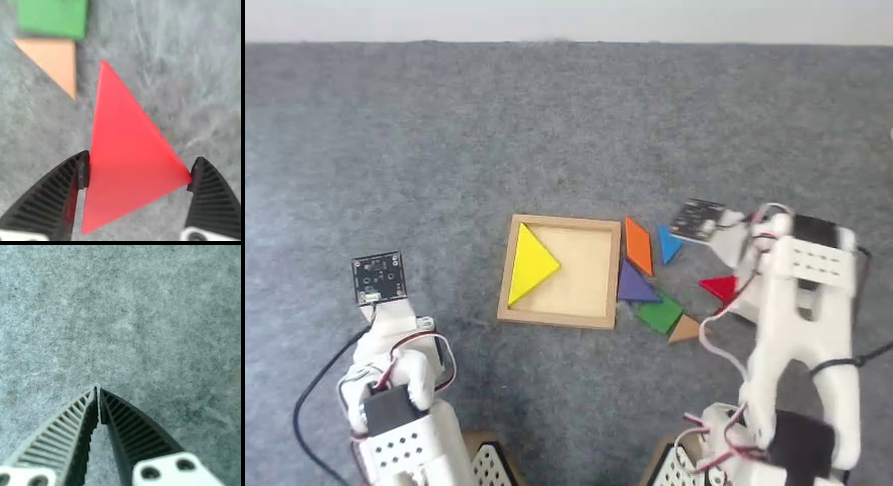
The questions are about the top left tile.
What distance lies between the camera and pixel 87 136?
0.168m

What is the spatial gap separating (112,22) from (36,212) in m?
0.107

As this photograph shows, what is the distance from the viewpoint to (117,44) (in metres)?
0.142

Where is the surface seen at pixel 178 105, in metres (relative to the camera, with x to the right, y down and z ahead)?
(0.039, -0.010, 0.159)

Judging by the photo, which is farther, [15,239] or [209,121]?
[209,121]

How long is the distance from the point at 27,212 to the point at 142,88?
0.101m

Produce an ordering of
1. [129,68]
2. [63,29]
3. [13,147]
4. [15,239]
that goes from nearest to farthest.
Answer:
[15,239], [63,29], [129,68], [13,147]

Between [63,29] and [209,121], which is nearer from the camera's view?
[63,29]

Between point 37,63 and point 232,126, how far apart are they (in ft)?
0.439

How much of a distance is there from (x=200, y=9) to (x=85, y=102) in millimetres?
87

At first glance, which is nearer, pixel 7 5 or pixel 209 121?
pixel 7 5

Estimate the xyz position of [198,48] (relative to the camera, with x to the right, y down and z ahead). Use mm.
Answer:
(46, -43, 144)

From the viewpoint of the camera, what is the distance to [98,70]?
149 millimetres

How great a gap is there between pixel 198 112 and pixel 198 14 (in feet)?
0.199

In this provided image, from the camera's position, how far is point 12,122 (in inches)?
6.34

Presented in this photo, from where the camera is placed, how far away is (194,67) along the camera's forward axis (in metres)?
0.149

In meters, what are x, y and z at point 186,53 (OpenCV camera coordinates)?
(0.040, -0.040, 0.146)

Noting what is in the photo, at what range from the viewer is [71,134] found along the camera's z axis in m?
0.167

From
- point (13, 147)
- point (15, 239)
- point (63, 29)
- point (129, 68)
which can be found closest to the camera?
point (15, 239)

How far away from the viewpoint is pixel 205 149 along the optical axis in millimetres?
175

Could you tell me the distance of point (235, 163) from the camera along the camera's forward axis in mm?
181

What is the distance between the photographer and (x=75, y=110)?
16.0cm

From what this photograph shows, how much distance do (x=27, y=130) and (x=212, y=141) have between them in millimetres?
131
